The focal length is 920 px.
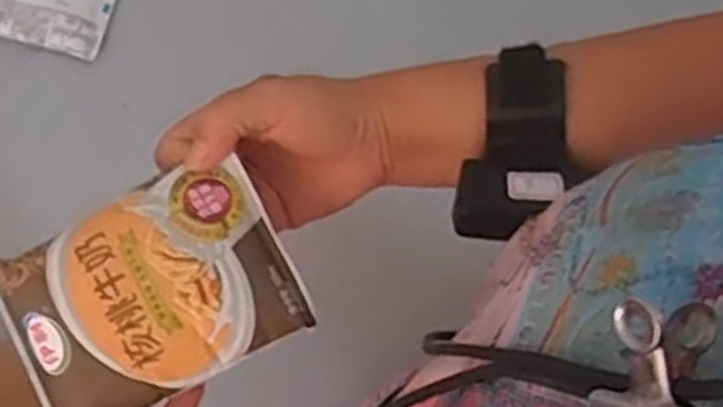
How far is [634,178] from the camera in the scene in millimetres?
319

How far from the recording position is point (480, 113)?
17.72 inches

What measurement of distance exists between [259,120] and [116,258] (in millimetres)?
92

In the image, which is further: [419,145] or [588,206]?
[419,145]

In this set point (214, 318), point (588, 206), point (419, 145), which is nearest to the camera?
point (588, 206)

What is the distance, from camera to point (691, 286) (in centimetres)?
27.9

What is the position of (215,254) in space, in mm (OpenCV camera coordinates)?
(-66, 23, 413)

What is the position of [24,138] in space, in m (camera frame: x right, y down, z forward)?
(-0.252, -0.049, 0.665)

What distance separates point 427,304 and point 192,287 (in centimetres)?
32.7

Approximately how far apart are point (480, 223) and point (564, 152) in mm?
53

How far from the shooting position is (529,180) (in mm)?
432

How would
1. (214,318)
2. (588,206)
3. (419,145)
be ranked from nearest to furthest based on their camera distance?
(588,206)
(214,318)
(419,145)

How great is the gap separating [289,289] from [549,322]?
139 millimetres

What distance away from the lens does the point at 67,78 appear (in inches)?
26.65

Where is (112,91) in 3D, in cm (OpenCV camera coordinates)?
(-18.8, -8.5, 68.4)

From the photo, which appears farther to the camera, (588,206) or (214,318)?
(214,318)

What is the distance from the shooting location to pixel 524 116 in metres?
0.440

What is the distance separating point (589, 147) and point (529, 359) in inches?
6.32

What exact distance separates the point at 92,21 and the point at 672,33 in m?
0.426

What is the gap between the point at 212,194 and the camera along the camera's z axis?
0.426m

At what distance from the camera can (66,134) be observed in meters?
0.670

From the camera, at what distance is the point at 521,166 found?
1.452ft
